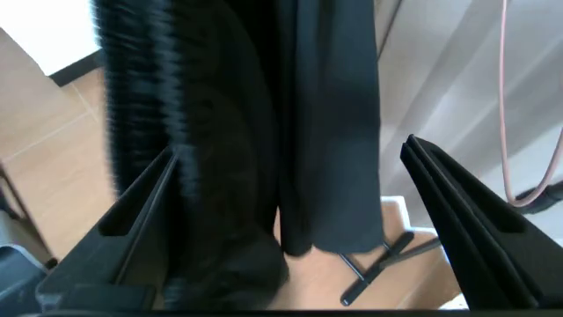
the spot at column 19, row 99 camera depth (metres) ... 1.503
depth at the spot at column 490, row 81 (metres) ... 0.636
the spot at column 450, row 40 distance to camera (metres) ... 0.643
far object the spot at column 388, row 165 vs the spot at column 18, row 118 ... spot at column 18, row 118
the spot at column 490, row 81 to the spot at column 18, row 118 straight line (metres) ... 1.992
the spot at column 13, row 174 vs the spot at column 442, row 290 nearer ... spot at column 442, row 290
